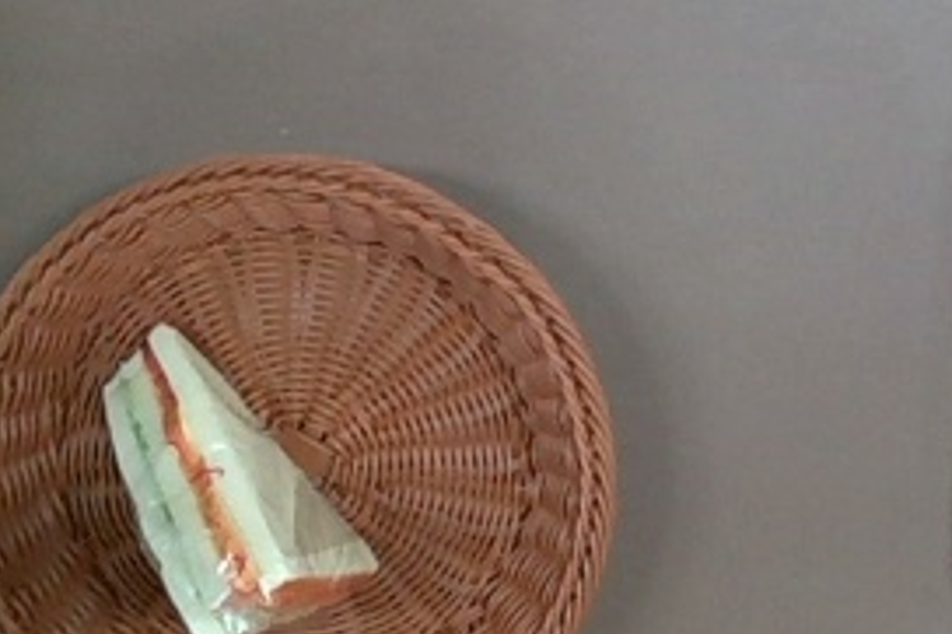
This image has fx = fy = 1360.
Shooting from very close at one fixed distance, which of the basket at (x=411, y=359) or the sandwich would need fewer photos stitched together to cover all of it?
the sandwich
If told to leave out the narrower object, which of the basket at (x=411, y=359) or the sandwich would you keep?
the basket
